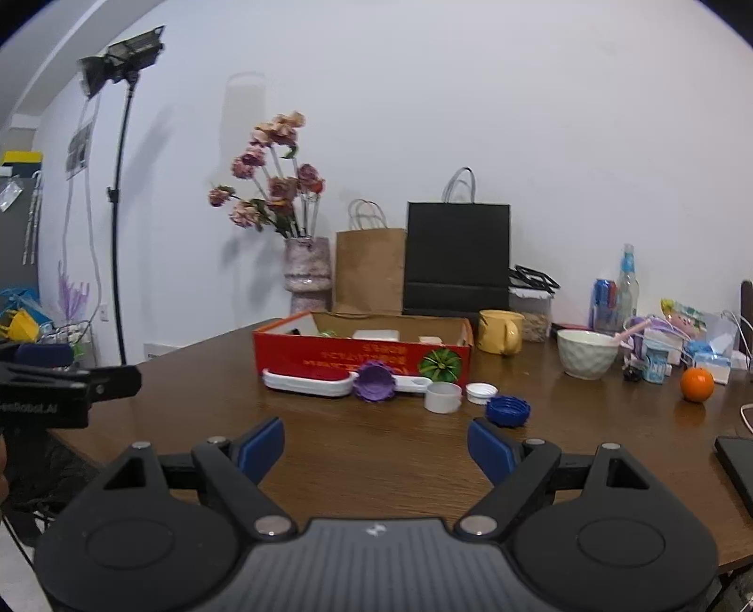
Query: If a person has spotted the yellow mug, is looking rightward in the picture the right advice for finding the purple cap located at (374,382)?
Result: no
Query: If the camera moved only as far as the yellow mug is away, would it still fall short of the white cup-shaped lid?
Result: no
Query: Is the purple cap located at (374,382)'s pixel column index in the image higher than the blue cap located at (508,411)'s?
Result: no
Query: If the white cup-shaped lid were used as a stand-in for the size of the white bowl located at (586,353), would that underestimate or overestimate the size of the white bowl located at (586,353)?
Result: underestimate
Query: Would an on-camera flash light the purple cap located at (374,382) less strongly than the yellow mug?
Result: no
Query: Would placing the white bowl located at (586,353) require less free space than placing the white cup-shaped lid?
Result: no
